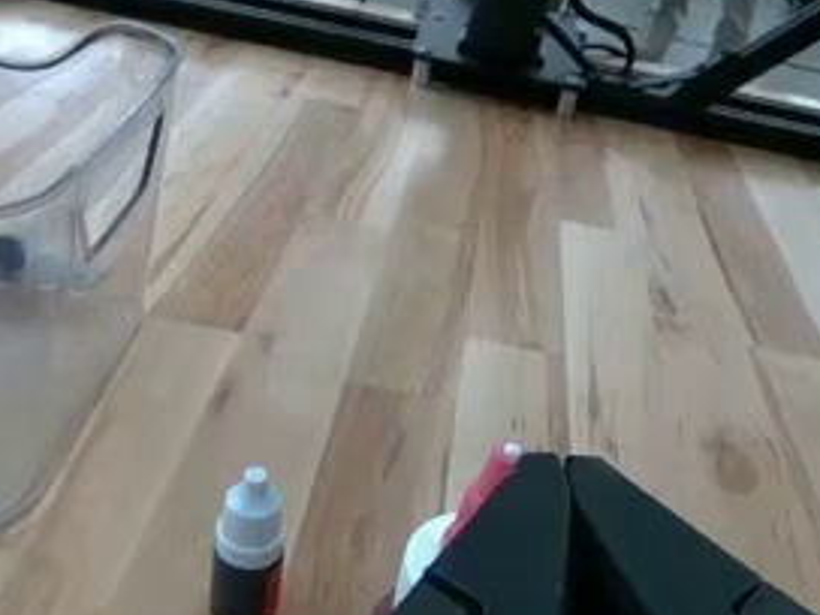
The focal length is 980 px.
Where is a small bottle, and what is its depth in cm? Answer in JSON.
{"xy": [248, 568], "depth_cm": 25.8}
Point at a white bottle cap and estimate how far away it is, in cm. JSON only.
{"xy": [254, 504], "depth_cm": 25.4}
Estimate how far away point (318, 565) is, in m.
0.29
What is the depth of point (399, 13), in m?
0.77
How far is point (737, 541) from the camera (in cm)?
34.5
